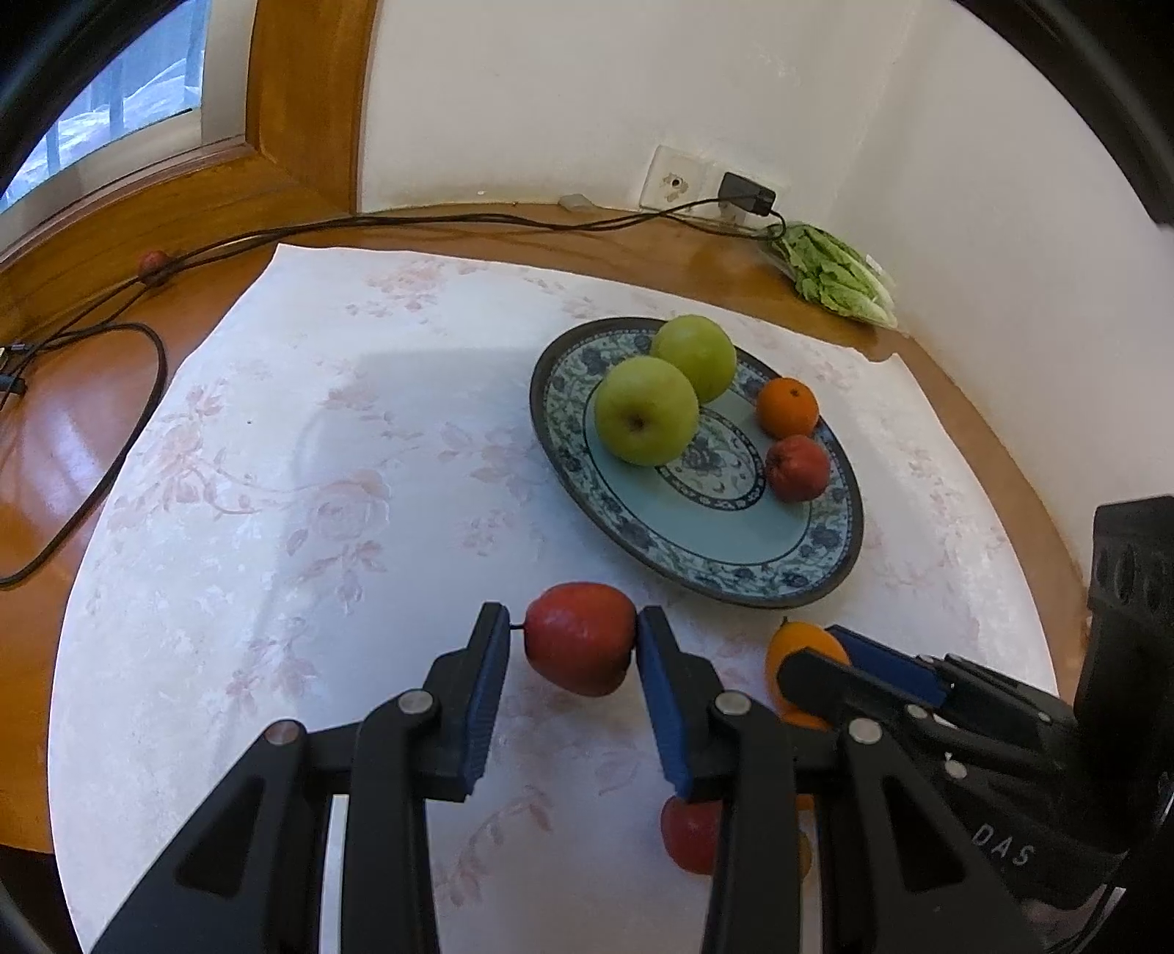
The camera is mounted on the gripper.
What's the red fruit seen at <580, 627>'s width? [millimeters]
roughly 28 millimeters

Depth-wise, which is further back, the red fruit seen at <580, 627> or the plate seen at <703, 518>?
Farther: the plate

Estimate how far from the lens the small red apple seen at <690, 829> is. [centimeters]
I'd say 9.5 centimeters.

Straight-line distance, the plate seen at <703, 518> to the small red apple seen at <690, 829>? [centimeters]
Roughly 12.3 centimeters in a straight line.

